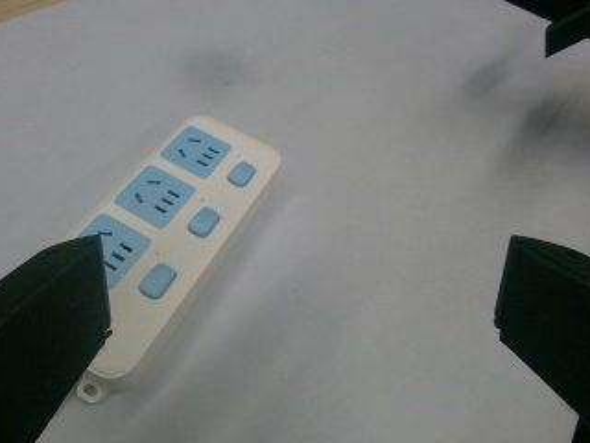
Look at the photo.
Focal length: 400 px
Depth to point x=297, y=272, please. (in millimetres) Tell me briefly.
Estimated at 246 mm.
Depth to point x=338, y=364, please. (in millimetres) Tell me briefly.
Estimated at 219 mm.
Depth to point x=152, y=141, please. (in millimetres) Tell me briefly.
Estimated at 280 mm.
Depth to point x=356, y=91, please. (in millimetres) Tell me briefly.
Estimated at 360 mm.
Depth to point x=369, y=257, please. (in millimetres) Tell me briefly.
Estimated at 263 mm.
